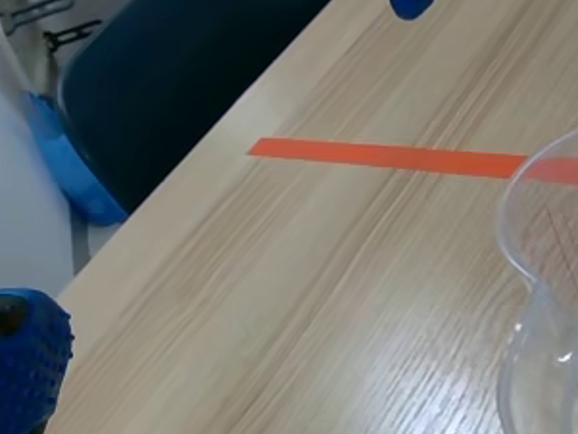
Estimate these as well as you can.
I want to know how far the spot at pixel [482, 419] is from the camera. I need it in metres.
0.315 m
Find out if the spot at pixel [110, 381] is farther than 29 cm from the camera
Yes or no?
Yes
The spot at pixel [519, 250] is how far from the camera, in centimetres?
27.7 cm
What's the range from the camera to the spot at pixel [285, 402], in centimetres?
37.1 cm
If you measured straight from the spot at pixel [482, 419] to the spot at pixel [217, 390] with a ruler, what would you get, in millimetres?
147 mm
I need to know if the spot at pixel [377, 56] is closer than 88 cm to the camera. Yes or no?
Yes
